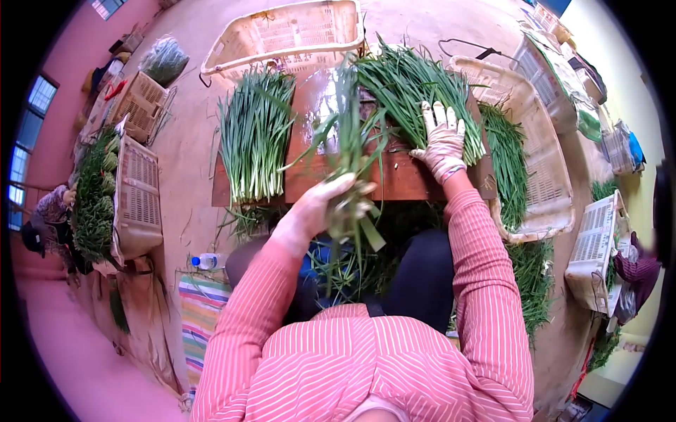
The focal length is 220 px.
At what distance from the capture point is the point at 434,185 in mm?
468

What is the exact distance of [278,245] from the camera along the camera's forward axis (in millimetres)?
315

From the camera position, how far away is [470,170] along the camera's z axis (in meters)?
0.468

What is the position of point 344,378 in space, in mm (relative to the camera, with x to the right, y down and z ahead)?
(4, 168, 173)

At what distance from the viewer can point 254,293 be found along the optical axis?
287 millimetres

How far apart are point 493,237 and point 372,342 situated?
234mm

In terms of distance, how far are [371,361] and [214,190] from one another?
579mm

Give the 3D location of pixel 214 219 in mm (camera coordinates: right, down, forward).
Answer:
(-598, 26, 897)

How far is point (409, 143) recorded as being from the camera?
19.10 inches

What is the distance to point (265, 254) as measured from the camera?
311 millimetres

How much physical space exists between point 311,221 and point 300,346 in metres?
0.181

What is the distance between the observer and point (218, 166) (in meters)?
0.555

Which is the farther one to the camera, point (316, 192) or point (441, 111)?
point (441, 111)

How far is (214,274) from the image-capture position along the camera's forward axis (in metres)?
0.857

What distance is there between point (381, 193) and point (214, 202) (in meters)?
0.464

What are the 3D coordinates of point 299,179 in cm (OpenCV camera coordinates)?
(-9.7, -8.2, 49.8)

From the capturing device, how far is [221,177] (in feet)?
1.809

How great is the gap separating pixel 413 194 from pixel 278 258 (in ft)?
1.061

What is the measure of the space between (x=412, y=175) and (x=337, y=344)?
15.31 inches
